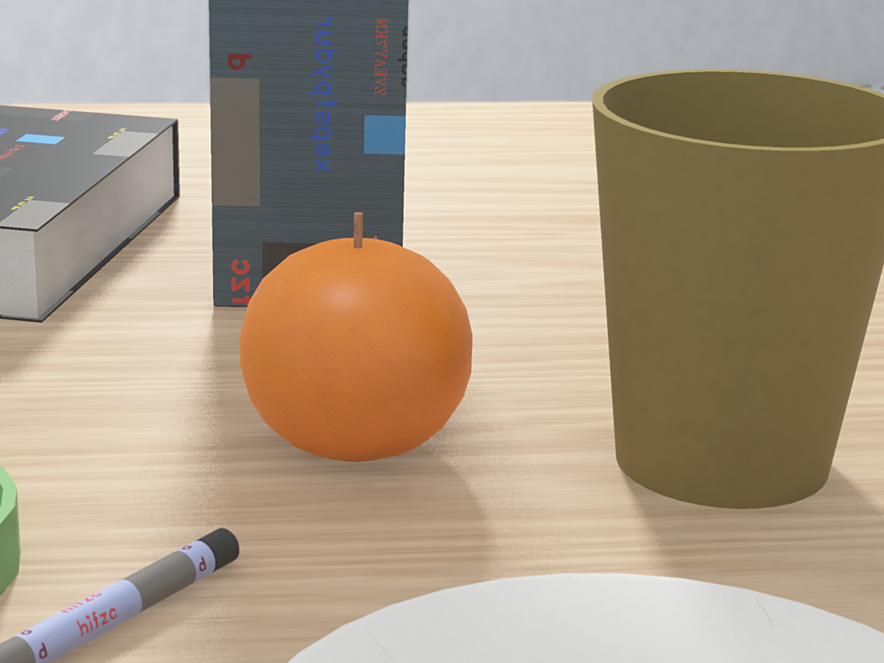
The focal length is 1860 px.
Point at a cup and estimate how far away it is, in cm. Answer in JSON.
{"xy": [736, 275], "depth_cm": 49.1}
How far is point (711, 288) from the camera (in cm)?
49.5
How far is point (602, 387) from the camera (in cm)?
60.5
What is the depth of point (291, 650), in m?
0.447
